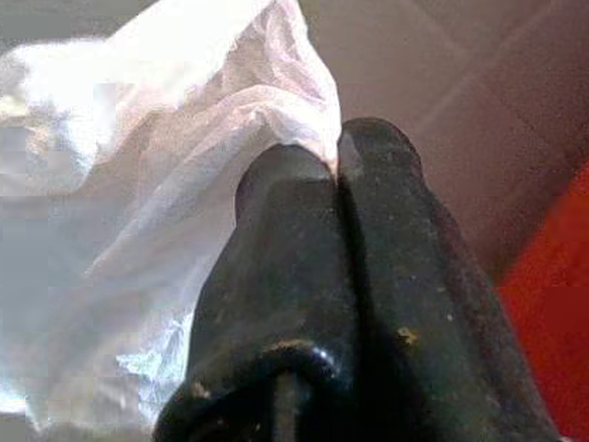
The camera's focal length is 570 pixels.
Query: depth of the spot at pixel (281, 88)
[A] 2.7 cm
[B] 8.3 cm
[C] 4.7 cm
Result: [B] 8.3 cm
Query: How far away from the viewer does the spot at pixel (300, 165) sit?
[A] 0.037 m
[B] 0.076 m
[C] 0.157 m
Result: [B] 0.076 m
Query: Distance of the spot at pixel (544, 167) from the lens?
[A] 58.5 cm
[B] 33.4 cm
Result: [B] 33.4 cm
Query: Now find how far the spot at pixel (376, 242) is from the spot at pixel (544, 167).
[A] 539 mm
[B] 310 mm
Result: [B] 310 mm
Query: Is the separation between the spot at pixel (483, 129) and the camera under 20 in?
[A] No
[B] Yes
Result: [B] Yes
